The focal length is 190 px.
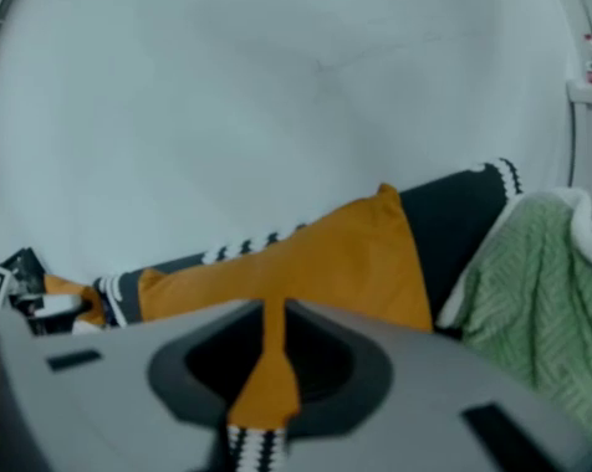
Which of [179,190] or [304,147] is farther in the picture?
[179,190]

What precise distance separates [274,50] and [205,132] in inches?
8.78

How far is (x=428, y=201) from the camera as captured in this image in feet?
1.150

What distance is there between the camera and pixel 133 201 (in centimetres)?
41.3

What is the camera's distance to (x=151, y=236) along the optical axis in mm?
465

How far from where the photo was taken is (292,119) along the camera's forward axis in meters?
0.324

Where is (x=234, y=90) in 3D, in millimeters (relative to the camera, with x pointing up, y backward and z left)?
(292, -291, 118)

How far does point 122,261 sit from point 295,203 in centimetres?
67.2

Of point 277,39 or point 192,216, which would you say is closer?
point 277,39

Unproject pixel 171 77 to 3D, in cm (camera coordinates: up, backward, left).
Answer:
(34.5, -26.5, 27.0)

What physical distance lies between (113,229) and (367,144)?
2.599 ft

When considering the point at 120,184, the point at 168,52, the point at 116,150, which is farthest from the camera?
the point at 120,184

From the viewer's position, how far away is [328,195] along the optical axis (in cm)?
39.7

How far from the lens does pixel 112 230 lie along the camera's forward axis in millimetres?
465

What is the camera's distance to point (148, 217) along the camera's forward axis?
43.5cm

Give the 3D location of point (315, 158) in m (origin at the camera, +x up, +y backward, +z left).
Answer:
(0.157, -0.360, -0.042)

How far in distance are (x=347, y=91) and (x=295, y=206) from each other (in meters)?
0.264

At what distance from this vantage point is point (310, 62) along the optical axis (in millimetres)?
268

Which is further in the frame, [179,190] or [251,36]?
[179,190]

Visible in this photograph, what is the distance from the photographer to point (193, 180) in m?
0.385

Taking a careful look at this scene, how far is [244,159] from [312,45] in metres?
0.274

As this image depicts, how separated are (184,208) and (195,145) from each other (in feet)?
0.532

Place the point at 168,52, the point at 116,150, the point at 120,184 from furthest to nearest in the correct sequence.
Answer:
the point at 120,184
the point at 116,150
the point at 168,52
